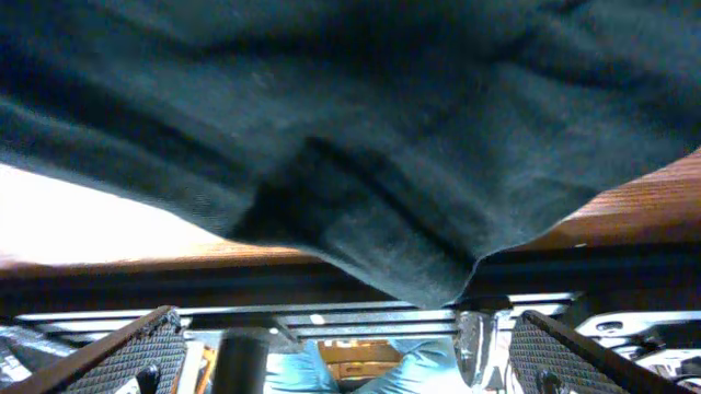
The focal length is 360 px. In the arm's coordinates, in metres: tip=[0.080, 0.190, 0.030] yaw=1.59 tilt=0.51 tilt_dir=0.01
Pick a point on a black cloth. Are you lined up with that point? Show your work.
Black cloth: at (383, 135)
Where the gripper would land: (347, 233)
Error right in the image ≈ 0.008 m
Error up in the image ≈ 0.044 m
Image right, in the arm's axes = (cos(yaw), sin(yaw)) = (cos(1.59), sin(1.59)) = (-0.019, 1.000)
Image up, in the arm's axes = (-sin(yaw), cos(yaw)) = (-1.000, -0.019)
Move = error right × image right + error up × image up = 0.008 × (-0.019, 1.000) + 0.044 × (-1.000, -0.019) = (-0.044, 0.007) m
Goal = tip + move = (0.080, 0.190) + (-0.044, 0.007) = (0.036, 0.197) m
Length of the move = √((-0.044)² + 0.007²) = 0.045 m
Lined up (within 0.02 m)? 0.045 ≥ 0.02, so no
